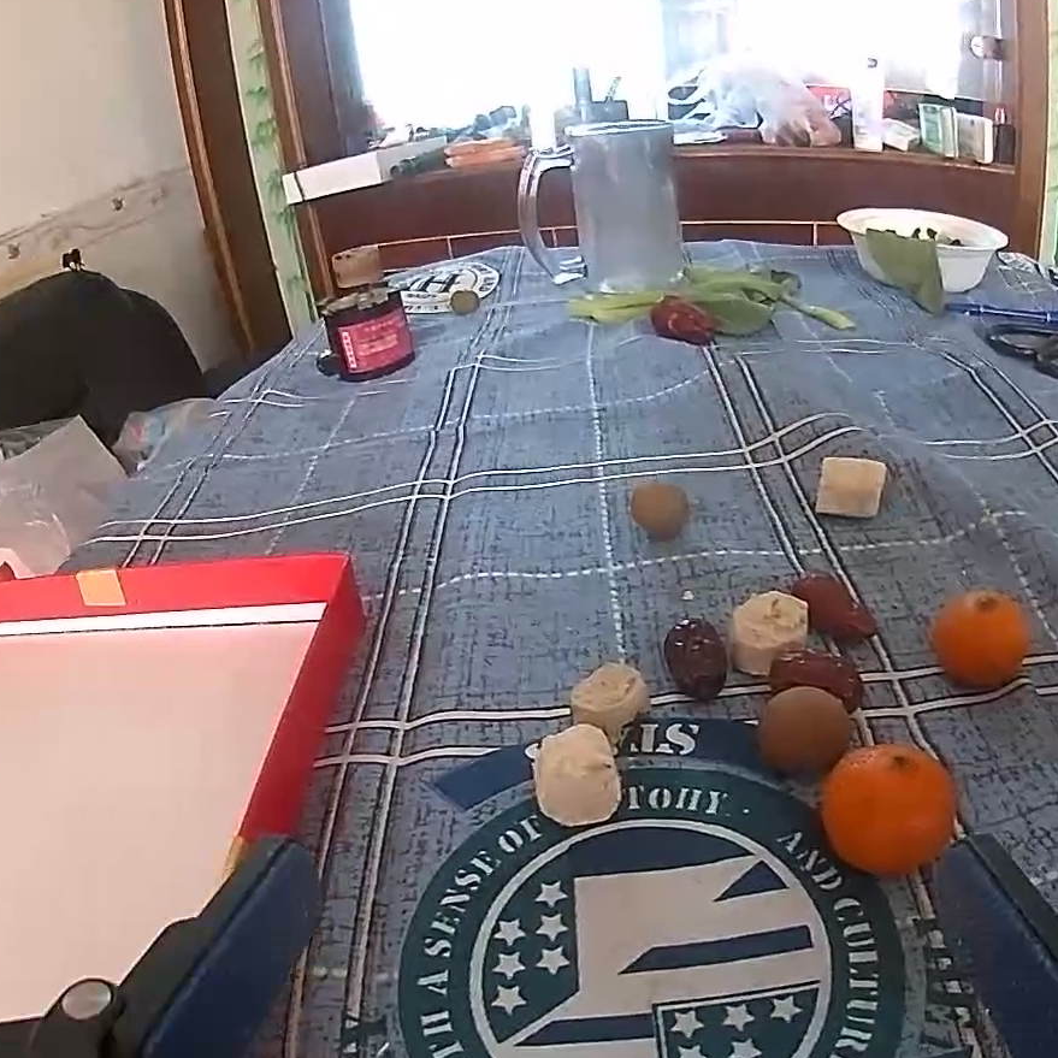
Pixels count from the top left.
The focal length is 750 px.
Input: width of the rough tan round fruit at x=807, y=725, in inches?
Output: It measures about 1.0 inches.
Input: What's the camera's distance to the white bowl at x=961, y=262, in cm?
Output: Roughly 51.1 centimetres.
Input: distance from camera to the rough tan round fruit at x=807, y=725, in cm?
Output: Roughly 19.0 centimetres.
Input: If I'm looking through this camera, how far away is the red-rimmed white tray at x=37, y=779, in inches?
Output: Somewhere near 7.7 inches.
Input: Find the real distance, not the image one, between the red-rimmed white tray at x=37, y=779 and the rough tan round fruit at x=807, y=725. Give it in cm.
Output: I get 25.6 centimetres.
